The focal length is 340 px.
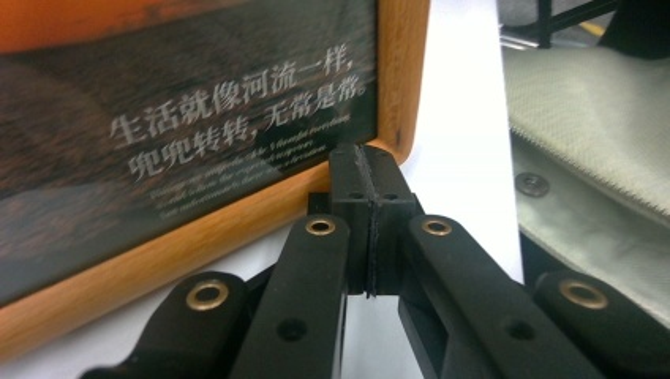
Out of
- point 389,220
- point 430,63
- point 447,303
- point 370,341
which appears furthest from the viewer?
point 430,63

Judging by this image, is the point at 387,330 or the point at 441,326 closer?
the point at 441,326

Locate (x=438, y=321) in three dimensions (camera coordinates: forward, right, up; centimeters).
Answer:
(7.2, 2.2, -2.8)

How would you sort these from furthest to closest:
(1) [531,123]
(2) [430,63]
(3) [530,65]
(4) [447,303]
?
(3) [530,65] > (1) [531,123] > (2) [430,63] > (4) [447,303]

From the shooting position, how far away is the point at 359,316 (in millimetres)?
100

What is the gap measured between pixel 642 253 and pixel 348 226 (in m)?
0.154

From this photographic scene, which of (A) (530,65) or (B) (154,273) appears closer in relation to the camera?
(B) (154,273)

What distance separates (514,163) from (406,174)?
95mm

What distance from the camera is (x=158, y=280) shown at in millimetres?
97

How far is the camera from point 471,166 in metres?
0.132

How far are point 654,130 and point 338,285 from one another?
0.228 m

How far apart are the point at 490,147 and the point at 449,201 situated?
3.3 cm

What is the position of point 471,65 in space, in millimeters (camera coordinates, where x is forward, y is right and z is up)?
(157, 64, 57)

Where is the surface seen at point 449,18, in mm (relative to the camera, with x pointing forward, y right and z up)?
(169, 58, 85)

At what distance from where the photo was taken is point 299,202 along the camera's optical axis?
99 millimetres

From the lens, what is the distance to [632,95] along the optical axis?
0.218 meters

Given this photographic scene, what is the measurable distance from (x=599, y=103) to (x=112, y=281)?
10.05 inches

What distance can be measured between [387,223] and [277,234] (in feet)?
0.129

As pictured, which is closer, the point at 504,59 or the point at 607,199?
the point at 607,199

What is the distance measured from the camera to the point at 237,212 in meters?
0.104

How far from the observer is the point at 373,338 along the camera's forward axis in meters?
0.102

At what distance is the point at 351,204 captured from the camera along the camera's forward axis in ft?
0.263

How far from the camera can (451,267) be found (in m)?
0.063
